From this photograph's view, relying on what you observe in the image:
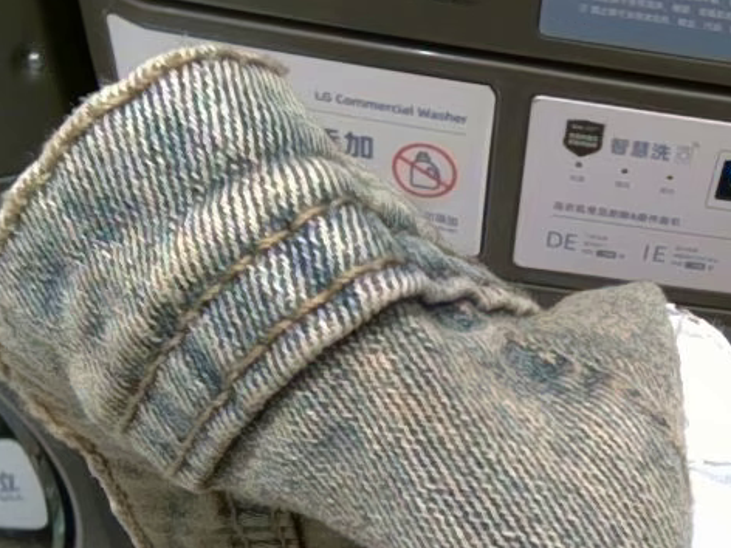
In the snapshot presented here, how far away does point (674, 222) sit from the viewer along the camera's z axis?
0.513 meters

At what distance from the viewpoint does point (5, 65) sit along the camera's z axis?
1.944 feet

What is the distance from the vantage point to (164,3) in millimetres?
510

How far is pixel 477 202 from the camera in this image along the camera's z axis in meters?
0.535

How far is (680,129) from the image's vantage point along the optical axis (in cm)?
47.8

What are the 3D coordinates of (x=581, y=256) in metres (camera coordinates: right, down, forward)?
(0.116, -0.010, 0.543)

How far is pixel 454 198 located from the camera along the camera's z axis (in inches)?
21.14

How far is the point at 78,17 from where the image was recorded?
1.965 ft

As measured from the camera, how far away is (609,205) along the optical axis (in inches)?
20.33

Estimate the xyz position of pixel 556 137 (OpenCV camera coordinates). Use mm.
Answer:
(93, -66, 497)

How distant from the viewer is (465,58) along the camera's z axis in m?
0.482
